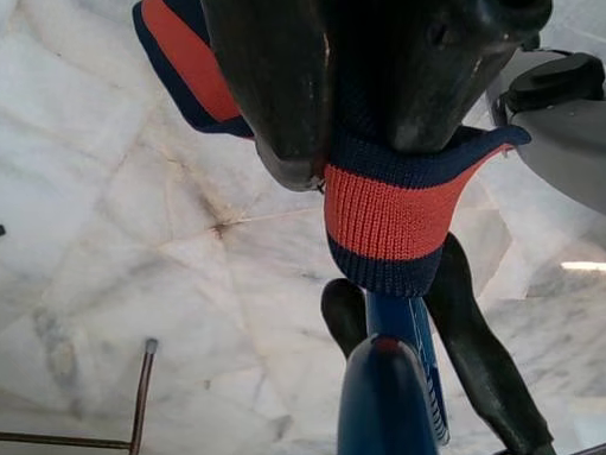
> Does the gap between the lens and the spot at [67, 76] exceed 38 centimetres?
Yes.
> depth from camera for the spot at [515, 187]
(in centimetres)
Approximately 87.9 centimetres.
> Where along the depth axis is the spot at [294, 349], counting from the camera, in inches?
Approximately 43.9 inches.
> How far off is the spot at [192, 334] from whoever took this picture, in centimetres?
Approximately 109.1 centimetres.
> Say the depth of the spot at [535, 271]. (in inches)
Approximately 38.5 inches.
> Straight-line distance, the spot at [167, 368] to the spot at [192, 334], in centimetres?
Approximately 13.7 centimetres.
